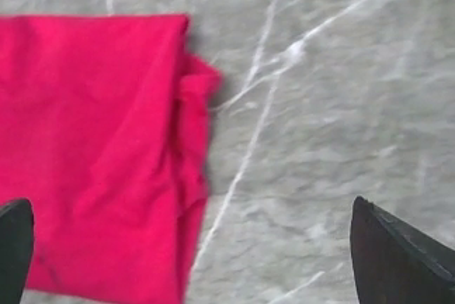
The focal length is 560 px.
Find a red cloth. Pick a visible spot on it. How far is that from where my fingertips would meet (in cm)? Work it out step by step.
Where the fingertips would meet: pixel (187, 215), depth ≈ 14.9 cm
Red cloth: pixel (70, 114), depth ≈ 41.4 cm
Ahead = object depth - fingertip depth = 41.4 - 14.9 = 26.5 cm
Right of the fingertips ≈ -9.7 cm
Down from the fingertips ≈ -4.2 cm
Distance = sqrt(ahead^2 + right^2 + down^2) = sqrt(26.5^2 + (-9.7)^2 + (-4.2)^2) = 28.5 cm
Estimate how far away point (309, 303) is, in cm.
38.8
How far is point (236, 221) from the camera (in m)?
0.408
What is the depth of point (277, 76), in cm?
42.9
